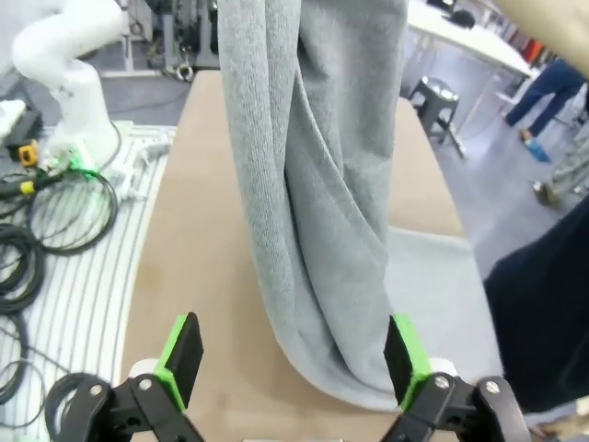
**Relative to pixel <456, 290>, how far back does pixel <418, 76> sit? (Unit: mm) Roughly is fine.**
Approximately 2350 mm.

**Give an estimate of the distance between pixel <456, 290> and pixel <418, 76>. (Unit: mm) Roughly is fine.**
Approximately 2994 mm.

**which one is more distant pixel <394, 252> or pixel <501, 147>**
Pixel <501, 147>.

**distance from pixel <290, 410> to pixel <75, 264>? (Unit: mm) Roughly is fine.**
Approximately 509 mm.

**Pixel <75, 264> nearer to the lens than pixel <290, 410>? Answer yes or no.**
No.

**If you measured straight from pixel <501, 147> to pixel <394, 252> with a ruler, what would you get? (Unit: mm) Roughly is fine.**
Approximately 2668 mm.

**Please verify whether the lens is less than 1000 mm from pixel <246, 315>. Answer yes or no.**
Yes.

